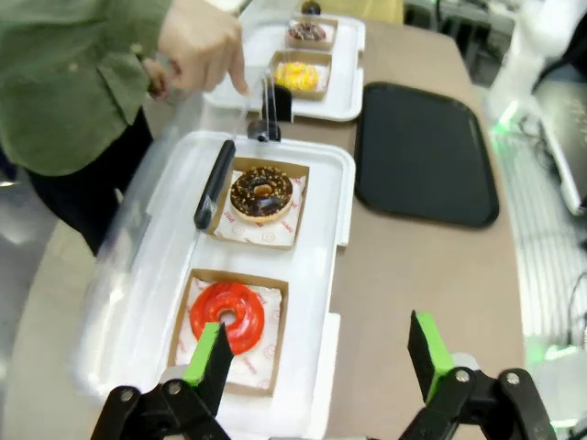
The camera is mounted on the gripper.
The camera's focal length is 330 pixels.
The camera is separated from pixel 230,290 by 40 centimetres.
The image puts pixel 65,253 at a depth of 138 centimetres.
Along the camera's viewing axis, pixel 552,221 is 66 centimetres out.
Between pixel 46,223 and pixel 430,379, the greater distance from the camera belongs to pixel 46,223.
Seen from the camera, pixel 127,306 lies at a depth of 42 centimetres.
